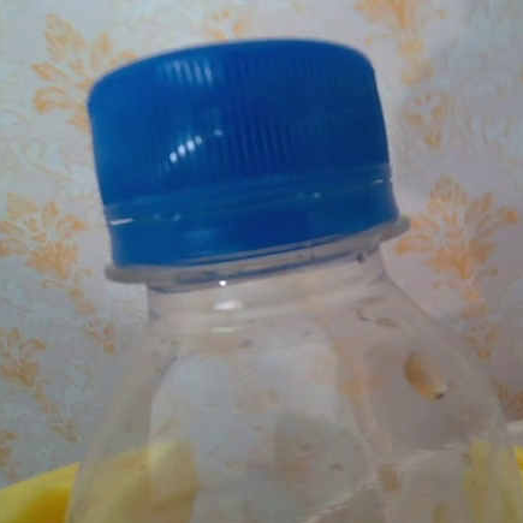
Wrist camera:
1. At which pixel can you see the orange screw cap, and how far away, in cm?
not in view
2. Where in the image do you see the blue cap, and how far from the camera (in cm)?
column 241, row 156, 7.0 centimetres
